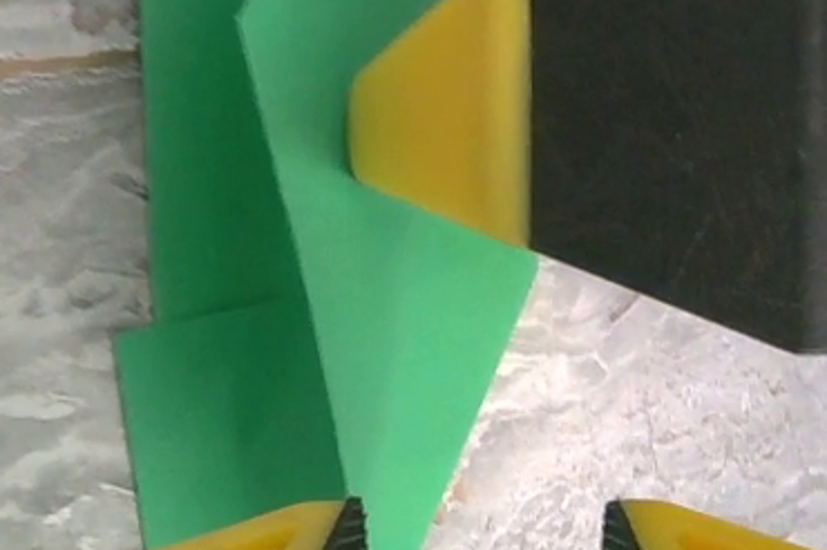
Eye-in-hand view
Looking at the image, how far left or right of the fingertips is the paper @ (253, 340)?
[1] 4 cm right [2] 4 cm left
2
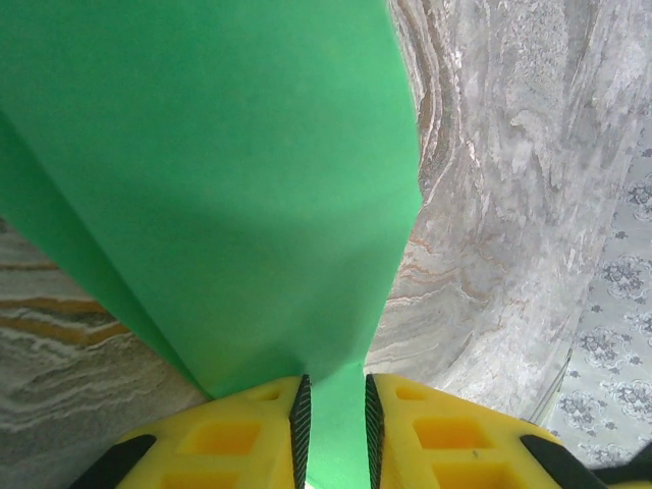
Looking at the image, how far left or right of the fingertips is the green paper @ (209, 160)? Roughly is fine.
2 cm left
